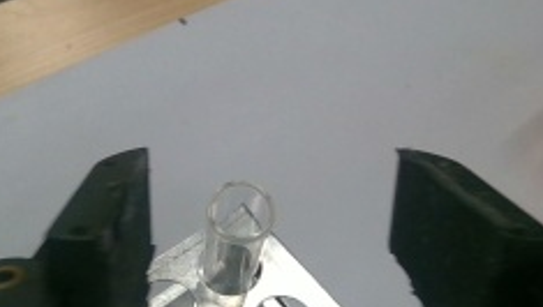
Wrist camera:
- From the camera, how far is the surface at column 12, row 178? I need it in centimetres. Roughly is fine. Spell it out.
- Twenty-three centimetres.
- Tell me if the surface at column 500, row 250 is farther away than the surface at column 51, row 26.
- Nope.
- Check whether the distance from the camera to the surface at column 266, row 40 exceeds 58 centimetres.
- Nope.
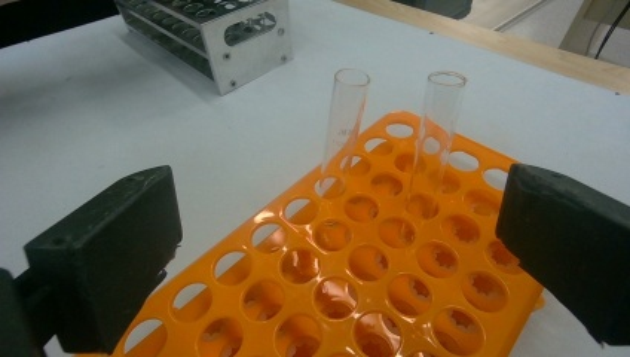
- From the camera, how far is the surface at column 109, row 162? I need it in centimetres. Roughly is fine. Spell it out.
- Twenty-seven centimetres.
- Tell me if the surface at column 147, row 265 is farther away than the surface at column 540, row 72.
- Nope.
- Check whether the distance from the camera to the surface at column 387, row 268 exceeds 7 centimetres.
- Yep.
